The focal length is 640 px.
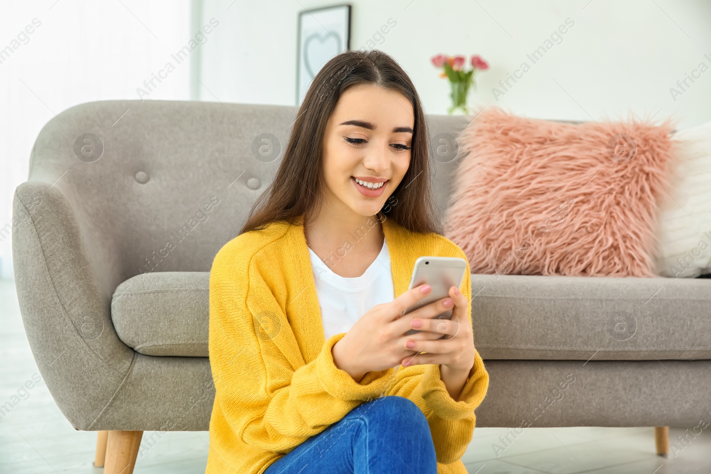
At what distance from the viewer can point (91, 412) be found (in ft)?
4.00

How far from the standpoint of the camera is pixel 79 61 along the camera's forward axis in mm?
4324

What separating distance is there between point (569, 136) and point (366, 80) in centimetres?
97

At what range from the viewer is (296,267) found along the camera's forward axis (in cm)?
99

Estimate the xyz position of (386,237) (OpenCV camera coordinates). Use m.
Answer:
(0.05, 0.00, 1.08)

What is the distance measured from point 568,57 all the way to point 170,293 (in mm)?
2500

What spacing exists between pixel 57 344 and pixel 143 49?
3782 mm

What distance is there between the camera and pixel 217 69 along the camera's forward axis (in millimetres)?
4742

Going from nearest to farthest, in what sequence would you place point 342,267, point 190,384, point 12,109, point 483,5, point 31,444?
point 342,267 < point 190,384 < point 31,444 < point 483,5 < point 12,109

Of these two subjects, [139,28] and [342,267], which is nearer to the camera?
[342,267]

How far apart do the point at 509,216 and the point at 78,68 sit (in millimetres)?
3650

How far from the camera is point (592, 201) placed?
5.44 ft

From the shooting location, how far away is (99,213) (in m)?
1.59

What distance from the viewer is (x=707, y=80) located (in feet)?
8.56

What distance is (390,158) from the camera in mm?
972

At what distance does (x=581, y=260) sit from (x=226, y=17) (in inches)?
149

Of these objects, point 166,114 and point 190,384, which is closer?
point 190,384

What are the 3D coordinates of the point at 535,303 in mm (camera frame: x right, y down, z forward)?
(373, 138, 1328)

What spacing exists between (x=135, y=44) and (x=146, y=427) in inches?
151

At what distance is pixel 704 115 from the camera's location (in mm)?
2613

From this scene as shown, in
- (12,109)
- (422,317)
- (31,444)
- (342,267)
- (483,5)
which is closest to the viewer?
(422,317)

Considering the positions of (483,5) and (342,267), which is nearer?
(342,267)

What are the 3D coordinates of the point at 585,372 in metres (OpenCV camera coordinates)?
(0.49, 0.29, 1.37)
